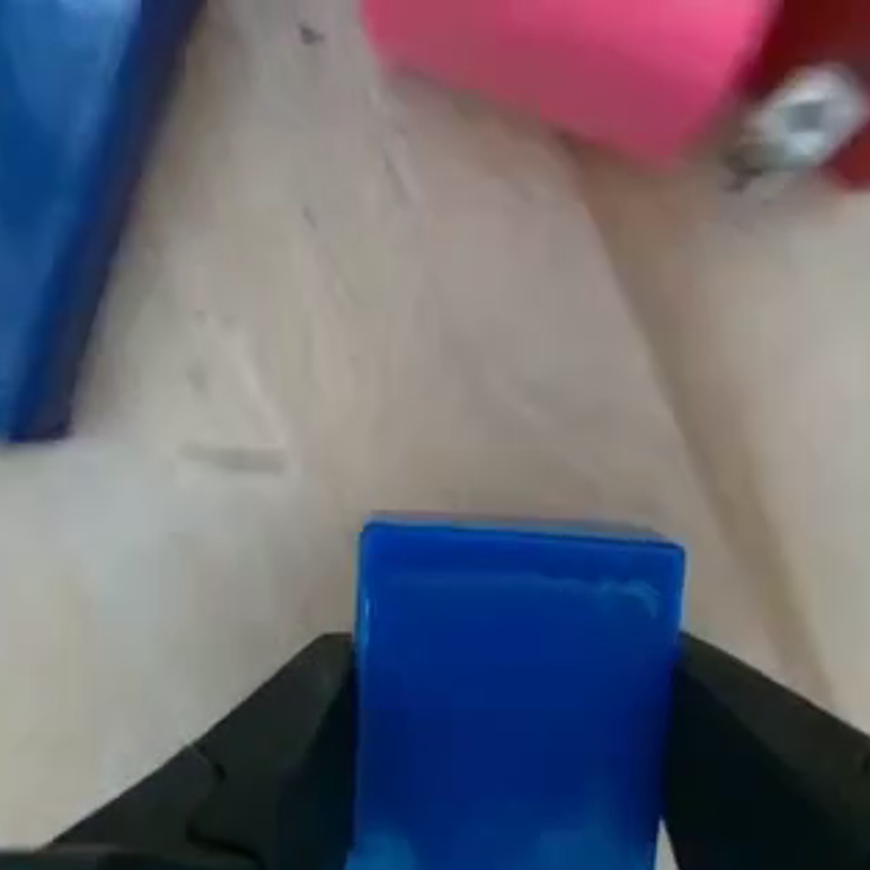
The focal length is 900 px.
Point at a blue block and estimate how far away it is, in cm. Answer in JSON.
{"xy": [513, 613], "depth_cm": 9.4}
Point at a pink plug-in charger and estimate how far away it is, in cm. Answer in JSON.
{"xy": [619, 67], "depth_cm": 8.8}
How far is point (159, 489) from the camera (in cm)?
12.2
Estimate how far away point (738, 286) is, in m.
0.117
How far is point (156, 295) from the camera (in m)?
0.118
